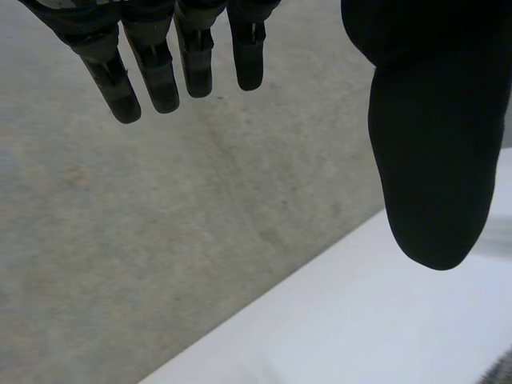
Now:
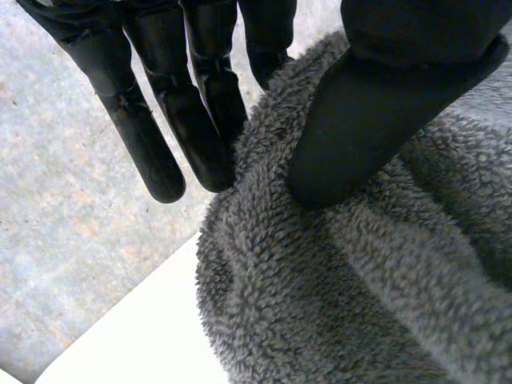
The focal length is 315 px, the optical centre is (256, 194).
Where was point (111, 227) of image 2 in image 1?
[141, 311]
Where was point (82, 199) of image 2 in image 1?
[121, 282]
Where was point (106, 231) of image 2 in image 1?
[136, 314]
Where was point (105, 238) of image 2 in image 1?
[133, 320]
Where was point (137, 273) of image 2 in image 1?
[154, 360]
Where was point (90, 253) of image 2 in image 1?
[116, 334]
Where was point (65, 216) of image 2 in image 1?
[102, 296]
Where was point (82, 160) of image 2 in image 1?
[129, 246]
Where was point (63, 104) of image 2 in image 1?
[125, 195]
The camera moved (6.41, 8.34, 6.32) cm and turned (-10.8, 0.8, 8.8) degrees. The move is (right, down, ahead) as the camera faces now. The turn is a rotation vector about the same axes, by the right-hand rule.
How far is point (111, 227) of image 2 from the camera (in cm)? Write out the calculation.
Same point in image 1: (141, 311)
Lens distortion: small
With the camera's turn undone = (141, 311) rotated by (10.8, -0.8, -8.8) degrees = (156, 263)
Parallax in x = 156 - 111 = 45 px
Pixels from centre = 156 - 256 = -100 px
Depth = (focal length * move right - pixels from centre * move ahead) / parallax = (315 * 6.41 - (-100) * 6.32) / 45 = (2019.15 - (-632)) / 45 = 2651.15 / 45 = 58.9 cm
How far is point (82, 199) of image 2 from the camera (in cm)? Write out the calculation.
Same point in image 1: (121, 282)
Lens distortion: small
With the camera's turn undone = (121, 282) rotated by (10.8, -0.8, -8.8) degrees = (131, 240)
Parallax in x = 131 - 82 = 49 px
Pixels from centre = 131 - 256 = -125 px
Depth = (focal length * move right - pixels from centre * move ahead) / parallax = (315 * 6.41 - (-125) * 6.32) / 49 = (2019.15 - (-790)) / 49 = 2809.15 / 49 = 57.3 cm
